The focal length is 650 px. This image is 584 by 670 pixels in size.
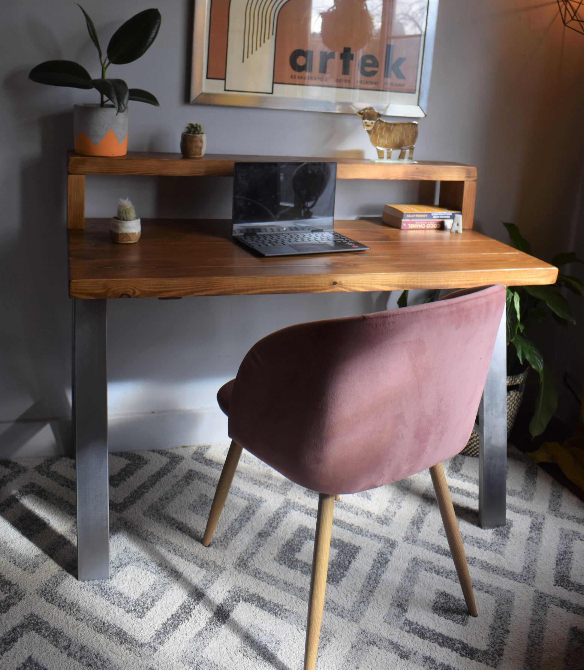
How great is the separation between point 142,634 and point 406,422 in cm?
76

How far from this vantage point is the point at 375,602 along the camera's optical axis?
1551 millimetres

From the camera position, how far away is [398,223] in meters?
2.03

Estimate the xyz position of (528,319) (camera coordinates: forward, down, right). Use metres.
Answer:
(2.22, -0.05, 0.81)

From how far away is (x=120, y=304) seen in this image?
2000 mm

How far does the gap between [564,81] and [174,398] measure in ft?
5.56

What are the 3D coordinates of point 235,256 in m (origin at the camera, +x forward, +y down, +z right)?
(1.61, -0.20, -0.14)

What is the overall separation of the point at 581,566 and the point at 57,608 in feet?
4.36

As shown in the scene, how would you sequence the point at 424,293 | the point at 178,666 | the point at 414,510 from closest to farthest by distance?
1. the point at 178,666
2. the point at 414,510
3. the point at 424,293

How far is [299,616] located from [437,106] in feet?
5.18

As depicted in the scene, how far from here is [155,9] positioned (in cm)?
164

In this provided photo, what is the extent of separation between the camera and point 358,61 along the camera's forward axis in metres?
1.95

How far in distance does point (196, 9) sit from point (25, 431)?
4.44 ft

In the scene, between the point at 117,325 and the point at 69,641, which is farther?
the point at 117,325

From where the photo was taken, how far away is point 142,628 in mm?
1434

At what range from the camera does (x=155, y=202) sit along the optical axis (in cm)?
194

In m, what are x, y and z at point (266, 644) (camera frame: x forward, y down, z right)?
(1.42, 0.68, -0.05)

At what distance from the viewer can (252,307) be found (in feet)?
7.00

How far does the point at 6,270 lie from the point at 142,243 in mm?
492

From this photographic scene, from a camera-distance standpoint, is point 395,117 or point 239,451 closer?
point 239,451

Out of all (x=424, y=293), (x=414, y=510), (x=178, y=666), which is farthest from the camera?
(x=424, y=293)

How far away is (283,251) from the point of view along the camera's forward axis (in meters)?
1.65
